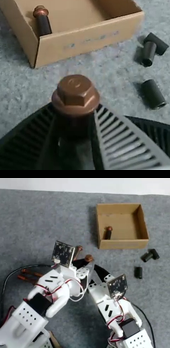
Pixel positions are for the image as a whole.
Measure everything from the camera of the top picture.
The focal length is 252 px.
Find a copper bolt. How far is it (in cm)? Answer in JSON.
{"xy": [74, 93], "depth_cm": 11.4}
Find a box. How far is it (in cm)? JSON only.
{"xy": [90, 41], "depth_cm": 30.7}
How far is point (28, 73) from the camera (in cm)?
28.9
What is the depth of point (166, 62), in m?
0.357
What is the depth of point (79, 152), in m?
0.125
